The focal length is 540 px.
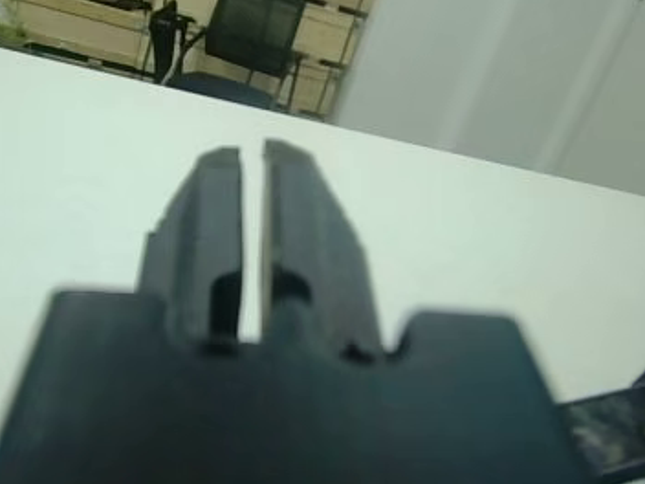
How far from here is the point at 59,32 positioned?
2.157 meters

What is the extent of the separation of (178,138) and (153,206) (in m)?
0.162

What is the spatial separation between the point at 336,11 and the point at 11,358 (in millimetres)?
2668

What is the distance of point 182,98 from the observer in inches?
24.47

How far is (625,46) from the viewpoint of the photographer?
2.670 meters

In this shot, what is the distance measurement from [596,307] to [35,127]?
44.1 centimetres

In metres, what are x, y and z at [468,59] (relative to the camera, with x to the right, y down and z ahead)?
(0.701, -0.888, 2.684)

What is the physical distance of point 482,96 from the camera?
2779mm

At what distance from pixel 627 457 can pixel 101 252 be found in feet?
0.779

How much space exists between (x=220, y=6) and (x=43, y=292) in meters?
2.208

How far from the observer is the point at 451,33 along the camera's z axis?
2.614 m

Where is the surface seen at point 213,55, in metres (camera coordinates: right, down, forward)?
(-0.481, -0.829, 2.317)

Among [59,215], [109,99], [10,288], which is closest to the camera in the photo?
[10,288]

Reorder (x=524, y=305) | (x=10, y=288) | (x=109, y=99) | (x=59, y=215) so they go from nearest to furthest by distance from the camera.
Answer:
1. (x=10, y=288)
2. (x=59, y=215)
3. (x=524, y=305)
4. (x=109, y=99)

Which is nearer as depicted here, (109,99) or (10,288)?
(10,288)

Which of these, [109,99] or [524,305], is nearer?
[524,305]

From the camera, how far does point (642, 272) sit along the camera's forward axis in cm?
53.7

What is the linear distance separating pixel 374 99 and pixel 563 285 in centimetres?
235.4

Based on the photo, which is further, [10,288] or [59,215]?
[59,215]

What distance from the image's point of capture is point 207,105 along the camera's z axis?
24.66 inches

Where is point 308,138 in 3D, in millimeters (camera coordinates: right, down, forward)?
(-16, -121, 628)

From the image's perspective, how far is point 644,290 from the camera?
1.614 feet

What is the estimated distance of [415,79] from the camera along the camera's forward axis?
2677 mm
